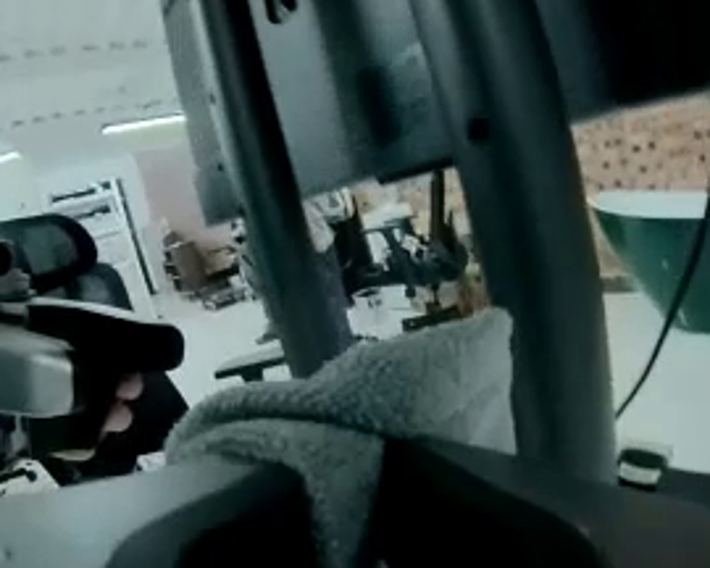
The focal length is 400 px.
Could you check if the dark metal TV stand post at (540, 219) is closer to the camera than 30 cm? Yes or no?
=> Yes
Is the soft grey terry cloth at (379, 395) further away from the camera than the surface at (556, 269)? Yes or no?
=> No
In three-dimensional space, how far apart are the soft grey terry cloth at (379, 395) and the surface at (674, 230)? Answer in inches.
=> ~75.3 in
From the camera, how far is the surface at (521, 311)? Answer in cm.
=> It's roughly 14.6 cm from the lens.
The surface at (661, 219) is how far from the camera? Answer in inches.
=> 56.6 in or so.
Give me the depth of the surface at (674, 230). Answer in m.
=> It's about 1.413 m away.
